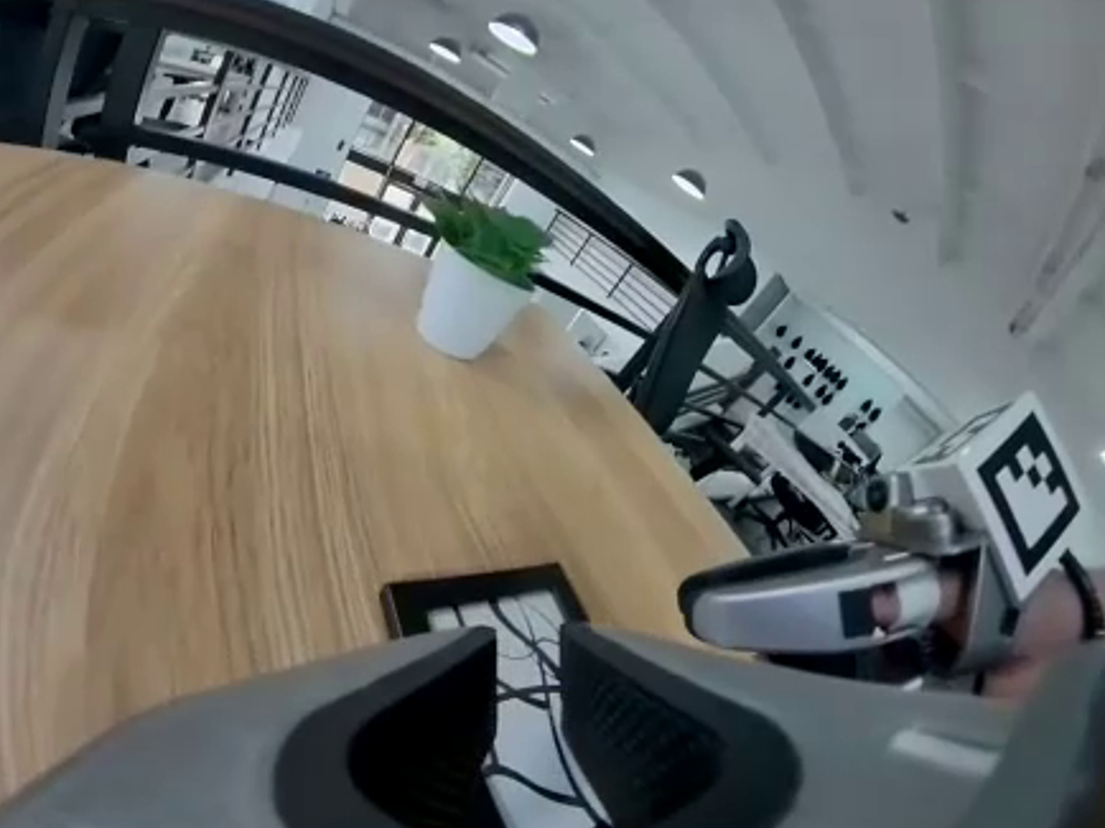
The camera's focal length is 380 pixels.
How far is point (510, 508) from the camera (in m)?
0.273
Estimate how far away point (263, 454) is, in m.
0.188
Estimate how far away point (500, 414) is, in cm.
36.1
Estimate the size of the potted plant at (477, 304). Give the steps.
Physical span ≈ 14.7 cm
Edges: (469, 357), (493, 209)
Span in the image = √((493 − 469)² + (357 − 209)²) = 150 px
